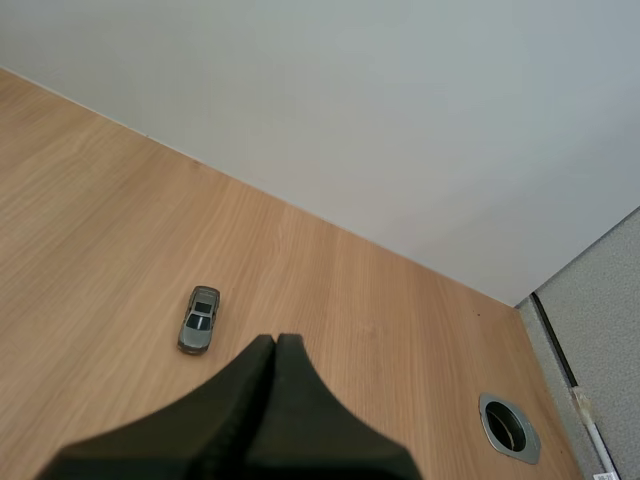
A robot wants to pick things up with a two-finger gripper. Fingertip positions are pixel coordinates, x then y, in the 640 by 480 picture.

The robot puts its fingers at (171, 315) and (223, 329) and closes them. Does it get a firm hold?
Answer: Yes

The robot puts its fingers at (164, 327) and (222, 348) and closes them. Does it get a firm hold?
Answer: Yes

